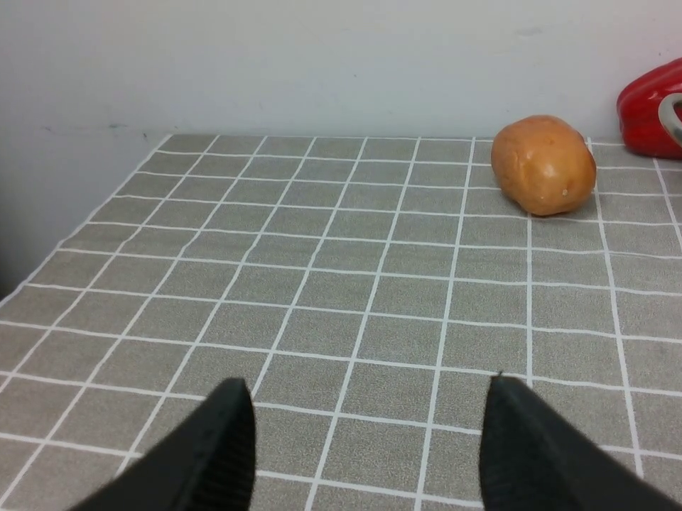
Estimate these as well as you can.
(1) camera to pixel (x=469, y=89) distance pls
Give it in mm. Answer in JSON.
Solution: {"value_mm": 554}
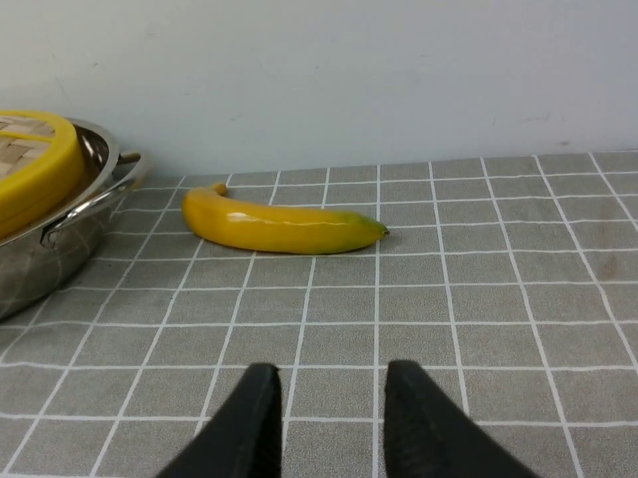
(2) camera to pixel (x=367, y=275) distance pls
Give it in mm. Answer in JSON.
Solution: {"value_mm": 445}
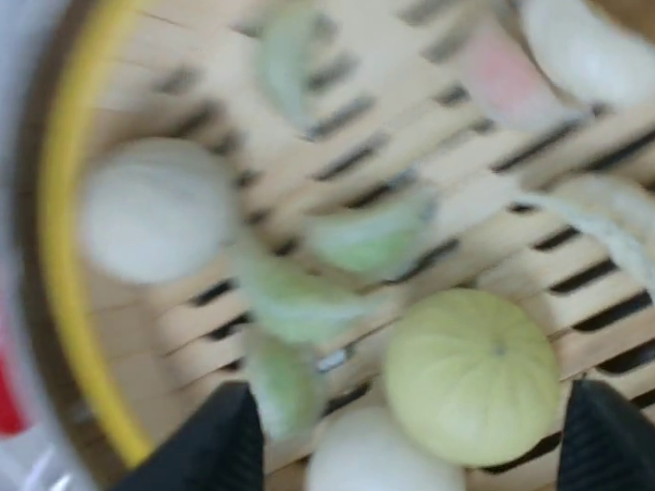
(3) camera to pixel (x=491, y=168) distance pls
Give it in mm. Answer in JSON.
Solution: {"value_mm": 290}
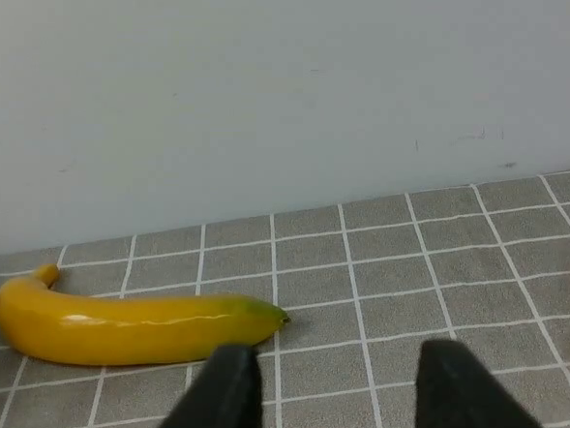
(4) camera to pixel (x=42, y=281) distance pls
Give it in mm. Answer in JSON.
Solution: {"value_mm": 581}
